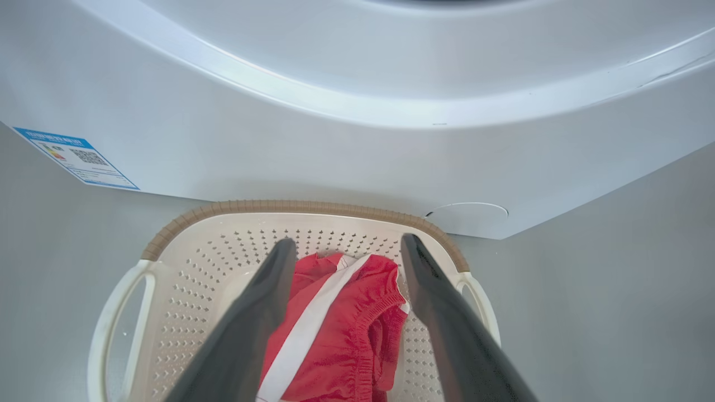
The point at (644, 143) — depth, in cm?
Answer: 19.8 cm.
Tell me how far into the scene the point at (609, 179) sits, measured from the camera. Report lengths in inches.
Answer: 9.9 in.
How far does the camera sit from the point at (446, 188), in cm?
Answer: 27.6 cm.
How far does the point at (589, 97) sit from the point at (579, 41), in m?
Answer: 0.037 m.
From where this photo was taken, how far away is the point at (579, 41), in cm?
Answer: 14.5 cm.
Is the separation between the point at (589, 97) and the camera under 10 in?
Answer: Yes.
